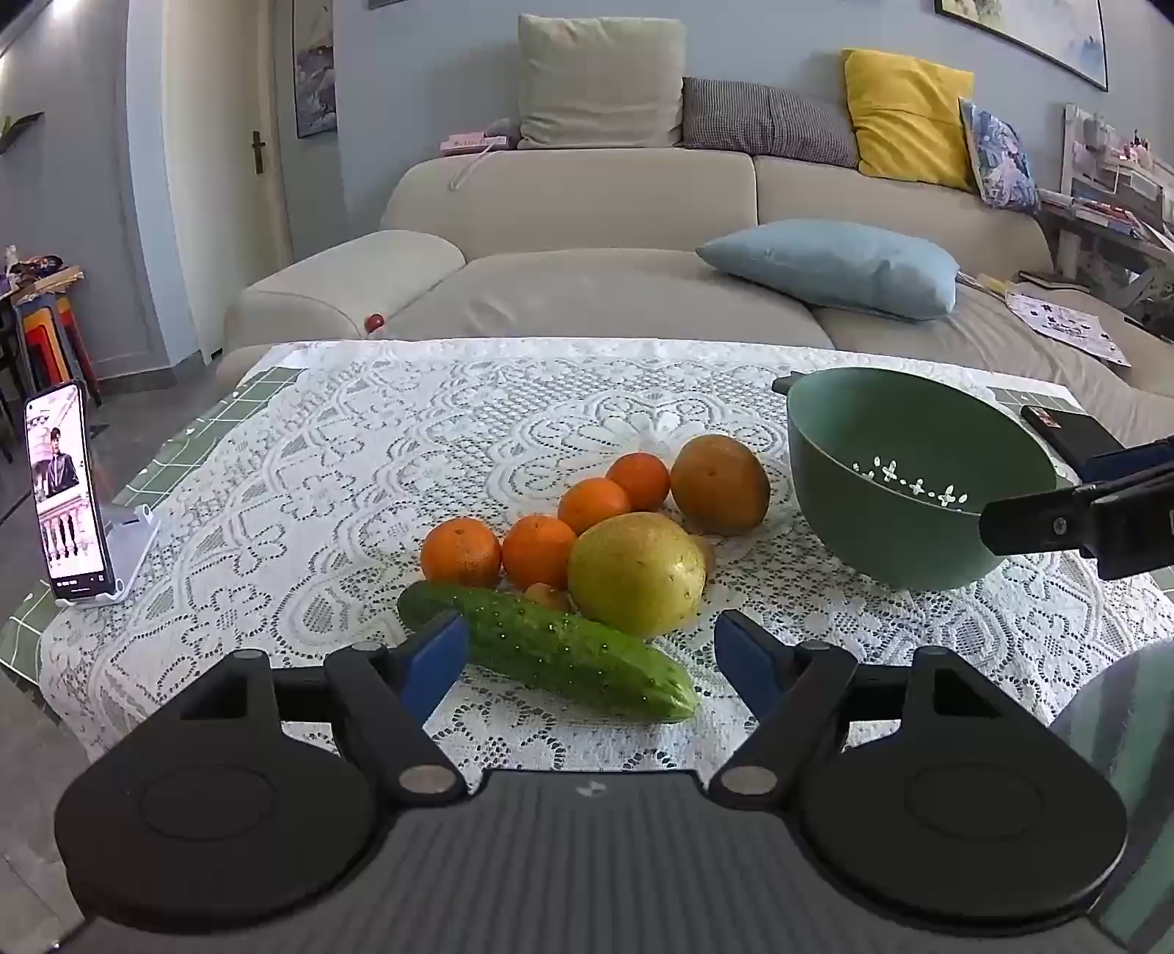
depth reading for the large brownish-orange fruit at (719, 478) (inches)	13
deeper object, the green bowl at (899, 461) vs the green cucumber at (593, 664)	green bowl
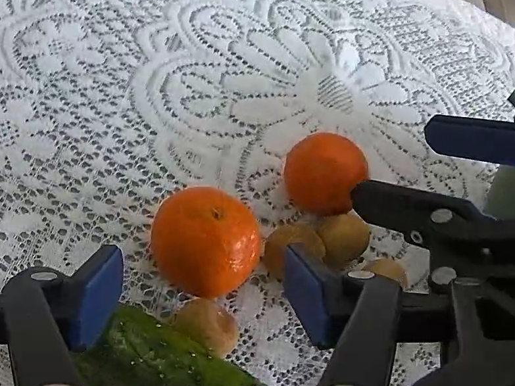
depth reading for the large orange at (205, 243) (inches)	7
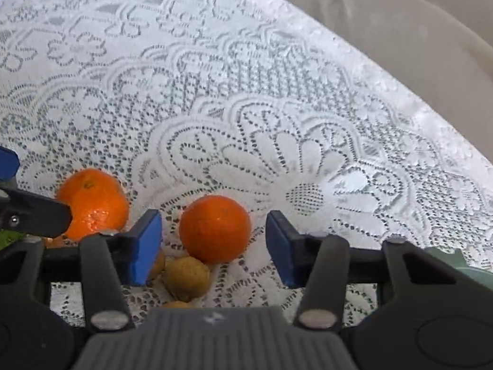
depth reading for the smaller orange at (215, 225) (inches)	8
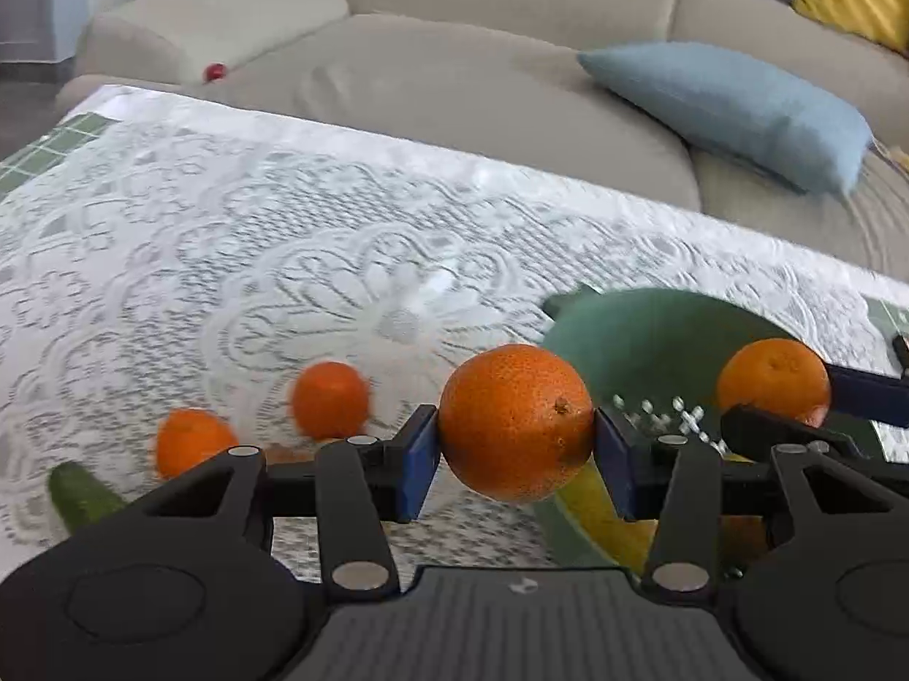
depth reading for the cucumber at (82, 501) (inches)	7
